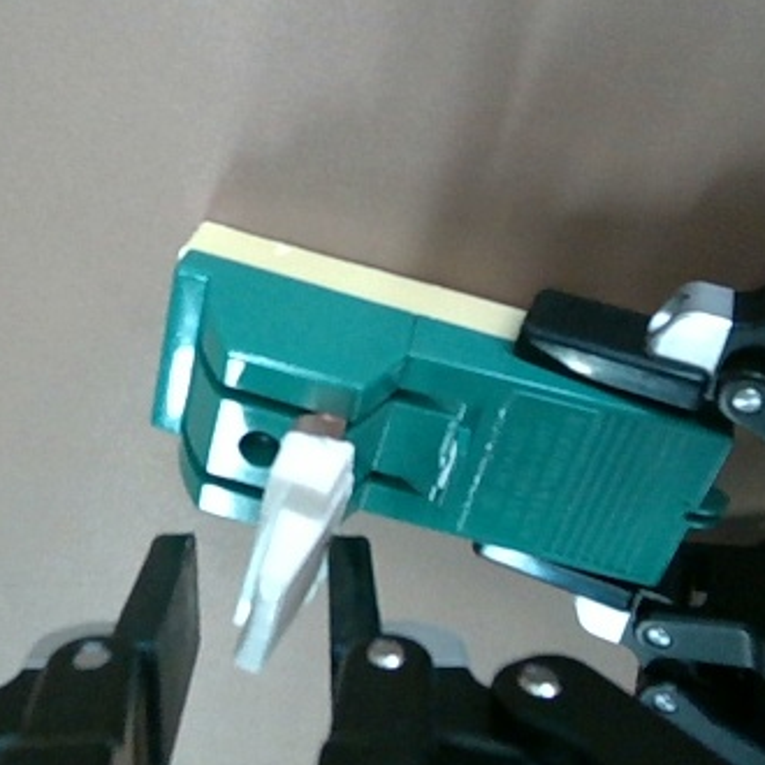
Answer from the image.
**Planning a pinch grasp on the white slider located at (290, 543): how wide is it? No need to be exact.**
12 mm

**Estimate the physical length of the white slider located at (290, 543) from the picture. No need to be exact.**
47 mm

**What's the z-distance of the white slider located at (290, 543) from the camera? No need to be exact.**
151 mm

